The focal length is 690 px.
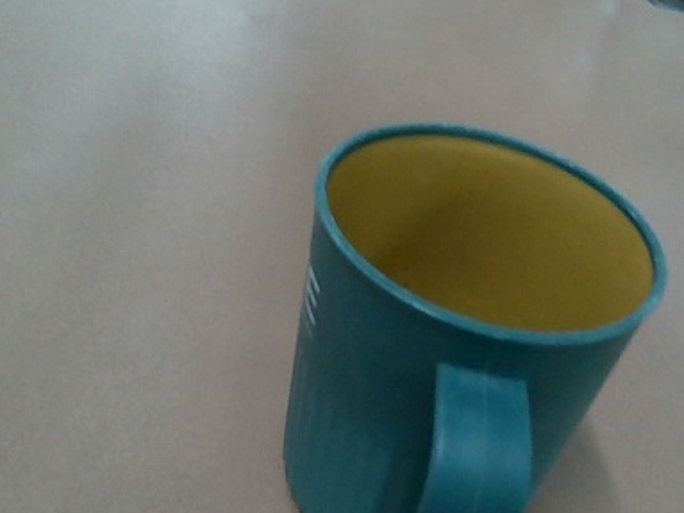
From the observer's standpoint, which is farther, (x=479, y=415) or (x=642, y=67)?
(x=642, y=67)

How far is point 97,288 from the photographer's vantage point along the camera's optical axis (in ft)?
0.821

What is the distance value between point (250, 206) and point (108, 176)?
0.062 meters

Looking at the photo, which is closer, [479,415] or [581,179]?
[479,415]

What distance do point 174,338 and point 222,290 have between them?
0.099 feet

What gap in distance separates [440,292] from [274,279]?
81 mm

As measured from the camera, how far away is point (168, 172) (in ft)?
1.040

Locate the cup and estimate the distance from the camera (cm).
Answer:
(442, 358), 12.8 cm

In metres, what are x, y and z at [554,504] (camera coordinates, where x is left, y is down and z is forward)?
(-0.066, 0.077, 0.206)

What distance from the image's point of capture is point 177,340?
237 millimetres

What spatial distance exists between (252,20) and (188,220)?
0.240 metres

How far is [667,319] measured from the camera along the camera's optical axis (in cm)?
29.2

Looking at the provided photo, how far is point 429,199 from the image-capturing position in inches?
7.62

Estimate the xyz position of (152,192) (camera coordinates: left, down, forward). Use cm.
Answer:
(8.0, -2.7, 30.2)

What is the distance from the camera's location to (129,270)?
0.260m

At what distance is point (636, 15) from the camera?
0.686 metres

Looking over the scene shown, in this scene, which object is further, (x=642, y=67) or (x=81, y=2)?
(x=642, y=67)

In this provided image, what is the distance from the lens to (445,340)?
4.92 inches
